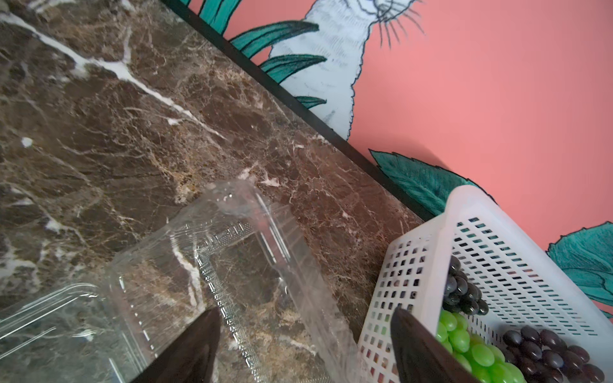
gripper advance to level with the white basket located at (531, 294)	0.109 m.
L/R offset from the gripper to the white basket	Right 0.254 m.
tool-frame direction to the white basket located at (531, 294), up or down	Down.
